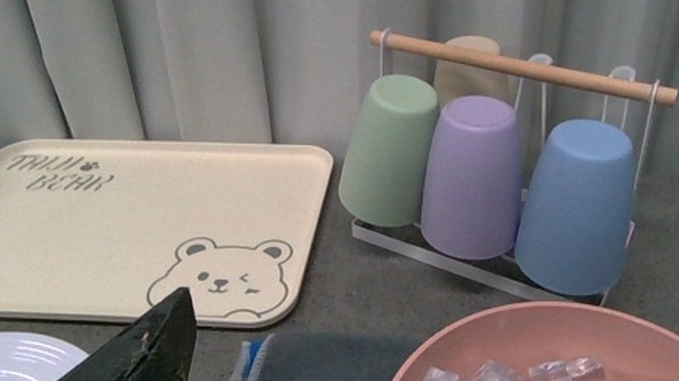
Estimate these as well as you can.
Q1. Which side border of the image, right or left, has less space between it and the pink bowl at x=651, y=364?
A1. right

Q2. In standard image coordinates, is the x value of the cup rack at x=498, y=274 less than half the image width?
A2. no

